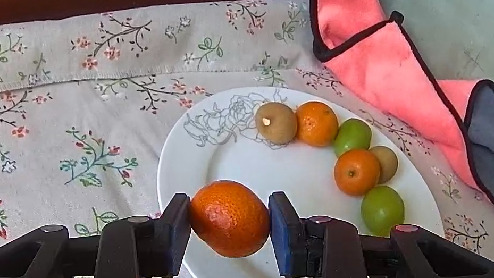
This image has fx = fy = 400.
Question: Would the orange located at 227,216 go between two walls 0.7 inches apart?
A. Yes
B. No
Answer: B.

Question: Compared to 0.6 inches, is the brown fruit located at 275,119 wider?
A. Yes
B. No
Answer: A.

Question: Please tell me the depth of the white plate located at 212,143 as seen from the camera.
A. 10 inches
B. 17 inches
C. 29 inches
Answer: A.

